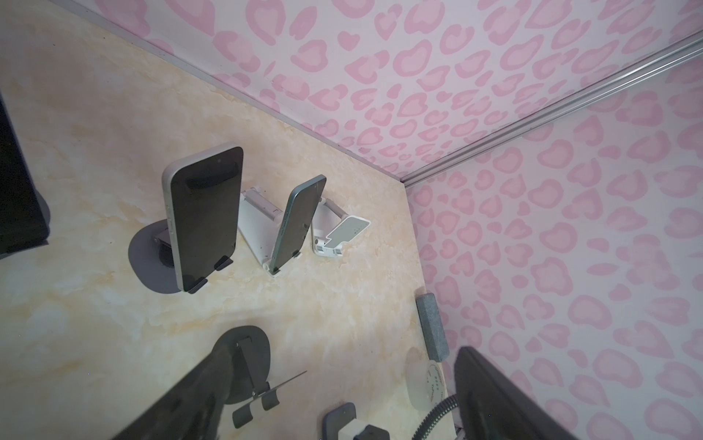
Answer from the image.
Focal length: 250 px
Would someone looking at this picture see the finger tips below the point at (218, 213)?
yes
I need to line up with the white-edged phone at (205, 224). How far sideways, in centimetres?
left 12.6
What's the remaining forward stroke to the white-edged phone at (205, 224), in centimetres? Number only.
13.6
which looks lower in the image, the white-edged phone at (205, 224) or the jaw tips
the jaw tips
